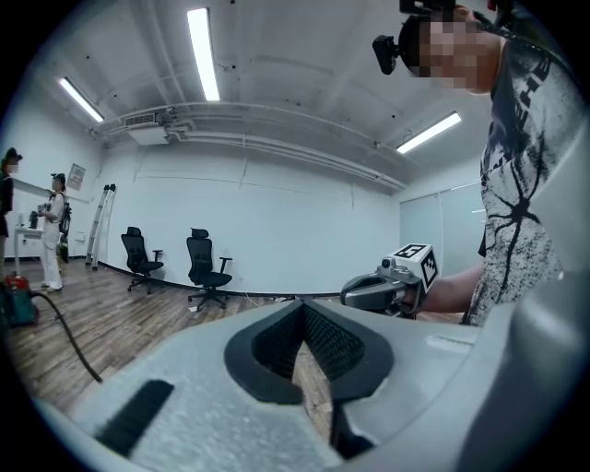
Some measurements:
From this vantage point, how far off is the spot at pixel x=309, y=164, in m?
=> 2.805 m
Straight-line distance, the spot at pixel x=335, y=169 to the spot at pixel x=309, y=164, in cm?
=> 61.9 cm
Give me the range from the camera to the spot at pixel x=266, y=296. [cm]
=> 243.7 cm
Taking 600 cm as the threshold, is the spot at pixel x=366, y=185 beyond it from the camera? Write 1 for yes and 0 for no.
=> 0
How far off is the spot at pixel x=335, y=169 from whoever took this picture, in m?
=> 2.953 m
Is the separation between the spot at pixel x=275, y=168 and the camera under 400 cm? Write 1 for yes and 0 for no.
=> 1
